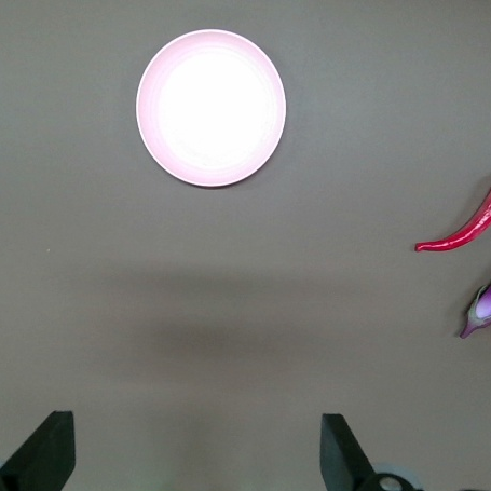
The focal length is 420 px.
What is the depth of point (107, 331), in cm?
64.2
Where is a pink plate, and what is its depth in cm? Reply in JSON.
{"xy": [212, 94], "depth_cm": 55.7}
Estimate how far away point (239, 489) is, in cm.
68.9
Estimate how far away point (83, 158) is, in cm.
59.0
